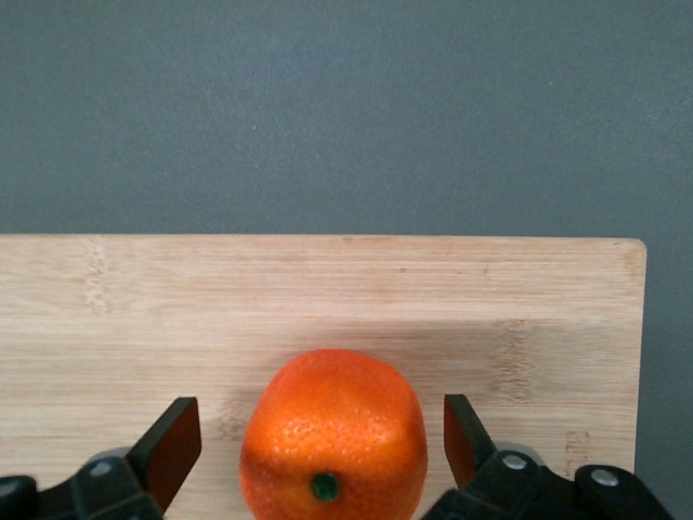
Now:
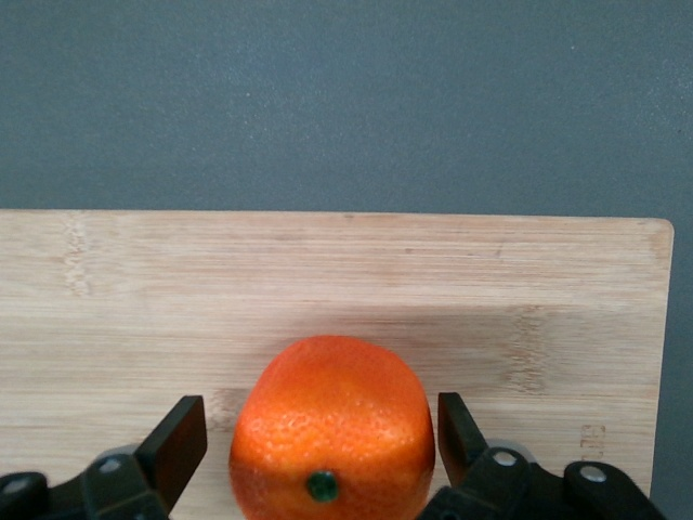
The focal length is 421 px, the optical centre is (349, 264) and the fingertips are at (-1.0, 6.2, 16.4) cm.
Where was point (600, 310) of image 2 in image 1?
[580, 323]
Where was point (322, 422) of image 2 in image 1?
[324, 428]
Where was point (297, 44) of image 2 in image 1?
[299, 82]
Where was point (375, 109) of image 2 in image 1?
[370, 140]
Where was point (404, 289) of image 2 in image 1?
[399, 306]
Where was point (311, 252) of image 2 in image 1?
[313, 272]
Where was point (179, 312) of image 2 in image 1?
[191, 328]
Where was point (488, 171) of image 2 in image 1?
[476, 195]
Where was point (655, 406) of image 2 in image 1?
[634, 413]
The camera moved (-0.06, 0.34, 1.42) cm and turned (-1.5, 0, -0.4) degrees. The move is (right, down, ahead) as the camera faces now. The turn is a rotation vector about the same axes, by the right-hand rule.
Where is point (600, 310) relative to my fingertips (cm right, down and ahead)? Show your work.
Match in image 1: (580, 323)
Lens distortion: small
Corrected for the turn = (580, 323) rotated by (1.5, 0, 0.4) degrees = (579, 313)
Shift in x = 579 - 600 = -21 px
Pixels from centre = 579 - 349 = 230 px
Depth = (focal length * move right - pixels from centre * move ahead) / shift = (421 * (-0.06) - 230 * 1.42) / (-21) = (-25.26 - 326.6) / (-21) = -351.86 / (-21) = 16.8 cm
Right of the camera = (x - centre x) * depth / focal length = (600 - 349) * 16.8 / 421 = 10.0 cm
Down from the camera = (y - centre y) * depth / focal length = (310 - 264) * 16.8 / 421 = 1.8 cm
From the fingertips = (right, down, depth) - fingertips = (10.0, 1.8, 16.8) - (-1.0, 6.2, 16.4) = (11.0, -4.4, 0.4) cm
Would the fingertips close on that exact spot? no
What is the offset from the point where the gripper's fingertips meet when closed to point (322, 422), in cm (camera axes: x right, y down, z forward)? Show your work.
Match in image 1: (324, 428)
Lens distortion: small
Corrected for the turn = (324, 428) rotated by (1.5, 0, 0.4) degrees = (323, 415)
Shift in y = 415 - 422 = -7 px, too small to triangulate
Depth by eye ≈ 11.8 cm
Right of the camera = (x - centre x) * depth / focal length = (322 - 349) * 11.8 / 421 = -0.8 cm
Down from the camera = (y - centre y) * depth / focal length = (422 - 264) * 11.8 / 421 = 4.4 cm
From the fingertips = (right, down, depth) - fingertips = (-0.8, 4.4, 11.8) - (-1.0, 6.2, 16.4) = (0.2, -1.8, -4.6) cm
Would the fingertips close on that exact spot? no
